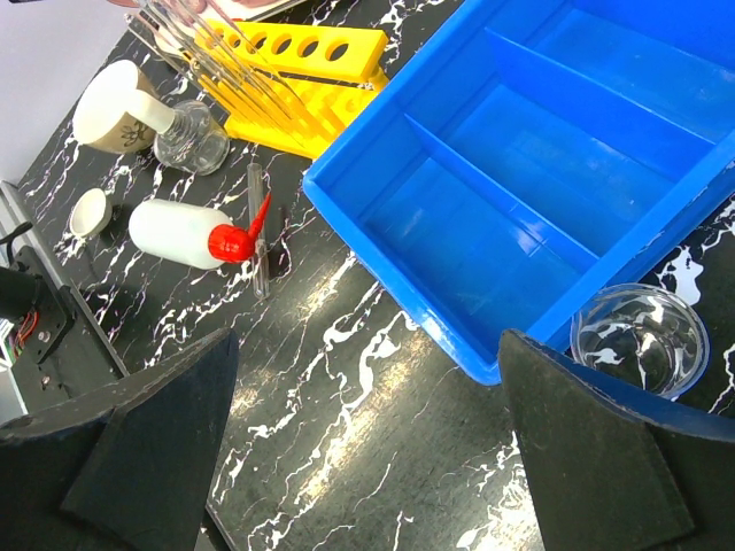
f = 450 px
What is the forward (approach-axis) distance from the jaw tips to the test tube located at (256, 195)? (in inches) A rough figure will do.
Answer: About 11 in.
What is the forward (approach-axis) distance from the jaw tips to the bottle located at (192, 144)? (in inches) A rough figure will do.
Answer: About 13 in.
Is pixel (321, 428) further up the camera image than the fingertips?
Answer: No.
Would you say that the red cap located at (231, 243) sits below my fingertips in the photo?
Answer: No.
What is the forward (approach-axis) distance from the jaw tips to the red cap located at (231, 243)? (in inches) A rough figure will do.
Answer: About 8 in.
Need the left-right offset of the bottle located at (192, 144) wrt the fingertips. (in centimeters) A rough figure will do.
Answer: 18 cm to the left.
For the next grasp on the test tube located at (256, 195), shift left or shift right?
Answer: Left.
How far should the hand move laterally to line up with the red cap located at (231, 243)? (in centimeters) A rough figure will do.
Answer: 12 cm to the left.
